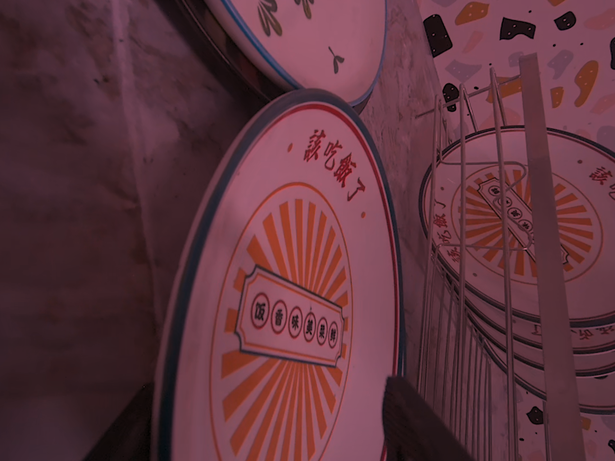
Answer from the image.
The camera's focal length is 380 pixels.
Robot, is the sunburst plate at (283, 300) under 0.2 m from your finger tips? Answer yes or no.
Yes.
